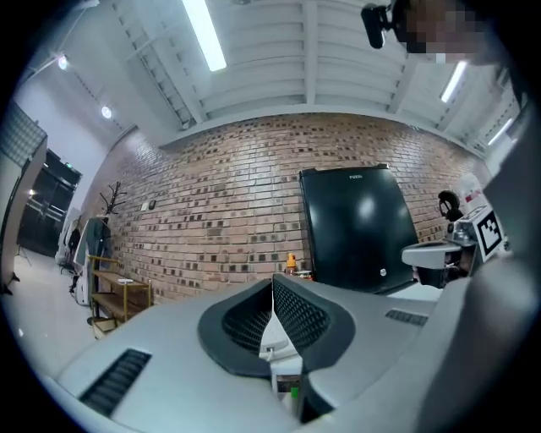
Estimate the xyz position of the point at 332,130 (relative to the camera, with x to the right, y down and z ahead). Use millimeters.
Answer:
(634, -875, 1108)

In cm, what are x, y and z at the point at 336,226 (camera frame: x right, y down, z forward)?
(20.8, 3.7, 38.4)

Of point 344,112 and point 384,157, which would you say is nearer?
point 384,157

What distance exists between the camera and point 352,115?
1.21m

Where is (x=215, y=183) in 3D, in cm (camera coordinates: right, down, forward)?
(-46.9, -26.9, 101.2)

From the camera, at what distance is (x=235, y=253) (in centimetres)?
78.1

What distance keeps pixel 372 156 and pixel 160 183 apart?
2.18 meters

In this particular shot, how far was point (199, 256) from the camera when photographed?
0.79m

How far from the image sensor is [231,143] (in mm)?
1191

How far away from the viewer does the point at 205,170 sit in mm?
1089

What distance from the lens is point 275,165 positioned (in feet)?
3.29

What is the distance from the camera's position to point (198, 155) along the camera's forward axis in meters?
1.20

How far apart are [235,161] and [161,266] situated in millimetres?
1098

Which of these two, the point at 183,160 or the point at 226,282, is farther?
the point at 183,160

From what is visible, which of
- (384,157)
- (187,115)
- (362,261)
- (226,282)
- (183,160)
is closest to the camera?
(362,261)

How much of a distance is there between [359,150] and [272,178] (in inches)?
34.55

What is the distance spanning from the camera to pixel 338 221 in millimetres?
388

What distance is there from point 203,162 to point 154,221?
743 mm

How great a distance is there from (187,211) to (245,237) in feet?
1.88

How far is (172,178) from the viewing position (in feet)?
3.71

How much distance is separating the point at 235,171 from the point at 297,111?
1126mm

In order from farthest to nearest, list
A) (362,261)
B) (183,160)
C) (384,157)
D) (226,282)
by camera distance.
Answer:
1. (183,160)
2. (384,157)
3. (226,282)
4. (362,261)

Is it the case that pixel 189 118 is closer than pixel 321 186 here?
No
